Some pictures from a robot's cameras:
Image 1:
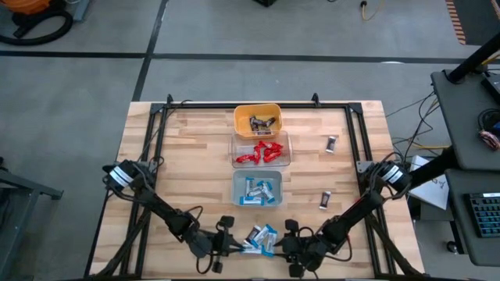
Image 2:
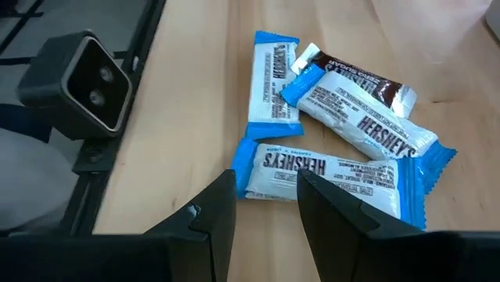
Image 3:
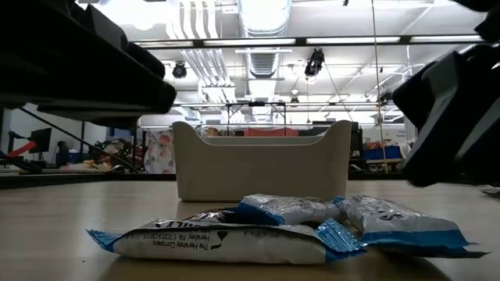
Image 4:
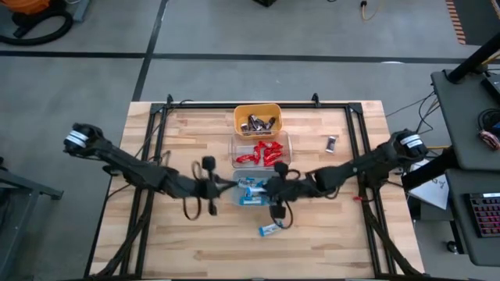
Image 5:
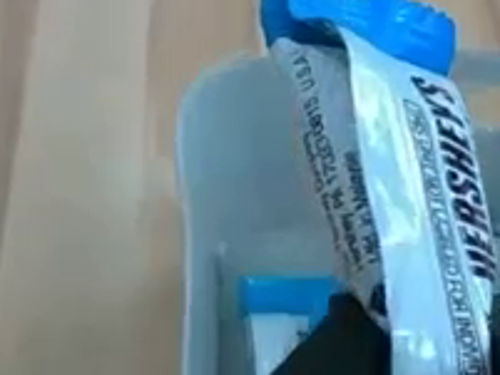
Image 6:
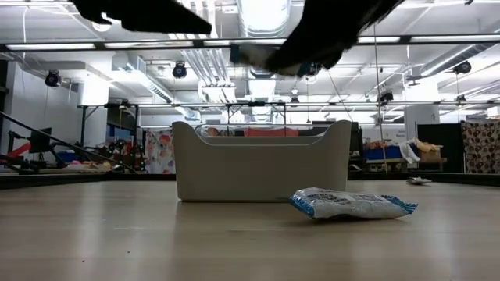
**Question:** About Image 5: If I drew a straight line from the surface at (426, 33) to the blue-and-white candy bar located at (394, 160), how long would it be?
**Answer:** 25 millimetres

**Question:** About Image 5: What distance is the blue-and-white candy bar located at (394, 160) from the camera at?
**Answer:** 95 millimetres

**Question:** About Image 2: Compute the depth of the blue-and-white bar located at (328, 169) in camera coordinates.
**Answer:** 122 millimetres

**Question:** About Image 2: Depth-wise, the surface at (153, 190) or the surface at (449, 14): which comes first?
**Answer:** The surface at (153, 190)

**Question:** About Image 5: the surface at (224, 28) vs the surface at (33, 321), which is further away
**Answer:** The surface at (224, 28)

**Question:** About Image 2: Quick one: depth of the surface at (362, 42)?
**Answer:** 189 millimetres

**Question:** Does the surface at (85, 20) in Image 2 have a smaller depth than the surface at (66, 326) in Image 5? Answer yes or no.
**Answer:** No

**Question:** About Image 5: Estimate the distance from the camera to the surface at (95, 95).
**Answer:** 307 millimetres

